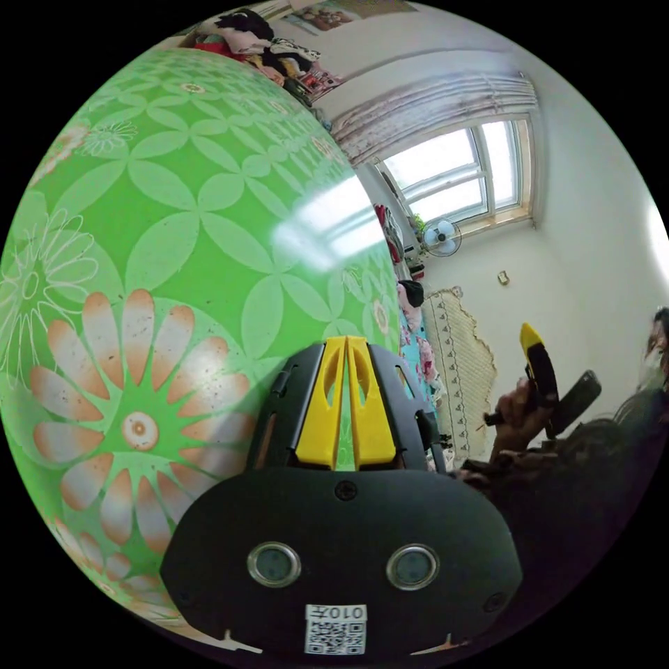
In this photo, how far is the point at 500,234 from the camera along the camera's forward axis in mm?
2513

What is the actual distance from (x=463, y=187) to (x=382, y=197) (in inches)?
61.24

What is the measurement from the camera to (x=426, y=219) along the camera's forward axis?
9.856ft

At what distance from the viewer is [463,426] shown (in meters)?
2.17

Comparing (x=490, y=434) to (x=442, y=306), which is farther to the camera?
(x=442, y=306)

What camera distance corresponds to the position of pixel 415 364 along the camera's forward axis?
190.5 cm

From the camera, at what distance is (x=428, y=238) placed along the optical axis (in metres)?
2.49

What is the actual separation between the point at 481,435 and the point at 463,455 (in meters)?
0.37

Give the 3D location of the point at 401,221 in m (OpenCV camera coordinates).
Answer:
(1.008, -1.902, 2.687)

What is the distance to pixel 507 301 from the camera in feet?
7.61

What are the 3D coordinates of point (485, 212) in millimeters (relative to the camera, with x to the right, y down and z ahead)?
(2668, -2325, 2461)

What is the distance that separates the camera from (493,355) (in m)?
2.25

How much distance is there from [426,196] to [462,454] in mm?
3933

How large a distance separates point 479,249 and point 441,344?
1.97 meters

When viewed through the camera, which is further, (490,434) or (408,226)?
(408,226)

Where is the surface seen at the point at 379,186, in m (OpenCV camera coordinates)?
(0.577, -2.130, 2.174)

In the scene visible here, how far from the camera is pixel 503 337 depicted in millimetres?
2246

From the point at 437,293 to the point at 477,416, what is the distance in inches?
78.40

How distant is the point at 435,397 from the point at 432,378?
12.28 inches

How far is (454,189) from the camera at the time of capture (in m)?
2.36
